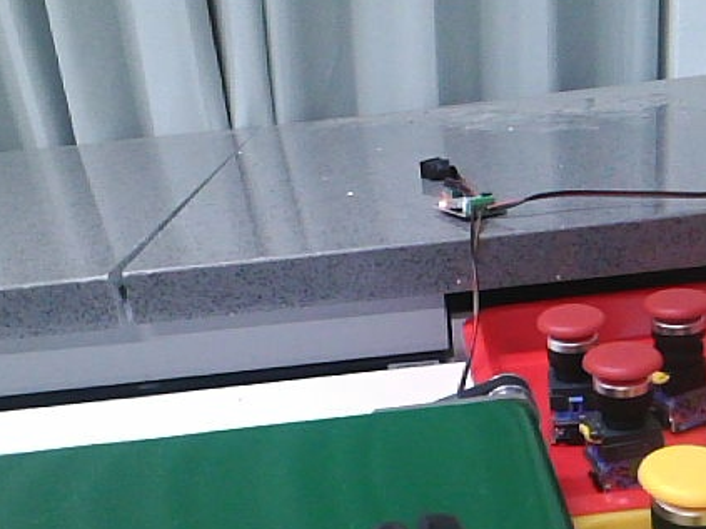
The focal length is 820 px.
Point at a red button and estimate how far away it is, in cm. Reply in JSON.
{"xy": [621, 362], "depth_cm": 40.1}
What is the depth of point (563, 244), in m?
0.554
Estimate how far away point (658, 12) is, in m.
1.142
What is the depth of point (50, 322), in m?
0.570
